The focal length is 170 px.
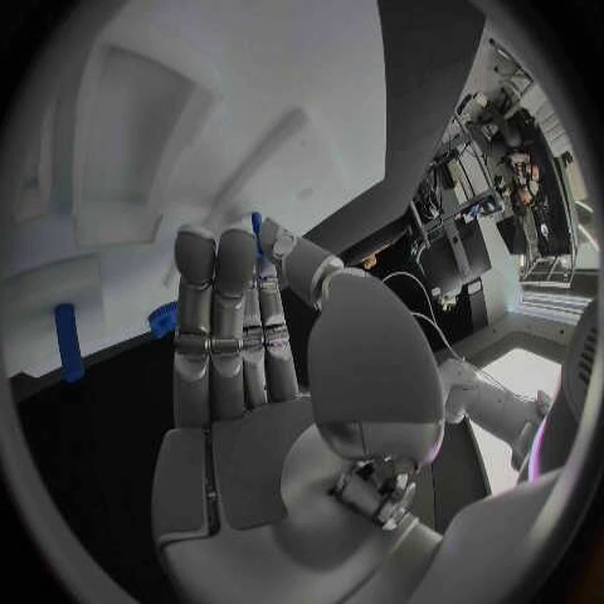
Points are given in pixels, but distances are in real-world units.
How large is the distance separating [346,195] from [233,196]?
0.459 feet

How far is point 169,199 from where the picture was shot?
0.070m

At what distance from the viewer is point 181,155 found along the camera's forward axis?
5.5cm

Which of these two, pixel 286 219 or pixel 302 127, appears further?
pixel 286 219

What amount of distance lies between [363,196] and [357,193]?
0.98 inches

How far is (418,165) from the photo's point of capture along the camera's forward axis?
0.173 m

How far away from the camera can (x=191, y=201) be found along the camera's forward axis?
8.3 centimetres

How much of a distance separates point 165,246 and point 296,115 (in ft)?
0.364

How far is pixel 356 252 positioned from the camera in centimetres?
127.3

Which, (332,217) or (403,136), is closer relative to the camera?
(403,136)

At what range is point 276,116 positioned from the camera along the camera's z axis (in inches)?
2.45

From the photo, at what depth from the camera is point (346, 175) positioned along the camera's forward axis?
0.459 feet

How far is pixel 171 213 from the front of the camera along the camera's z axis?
3.15 inches

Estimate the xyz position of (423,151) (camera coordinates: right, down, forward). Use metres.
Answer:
(0.156, -0.148, 0.142)

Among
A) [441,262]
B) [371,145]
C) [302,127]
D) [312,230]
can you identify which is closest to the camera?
[302,127]

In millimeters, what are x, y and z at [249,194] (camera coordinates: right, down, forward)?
(-32, -59, 105)

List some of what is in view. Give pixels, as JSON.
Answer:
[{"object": "thin blue pin", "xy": [256, 227]}, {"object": "blue peg", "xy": [68, 341]}]
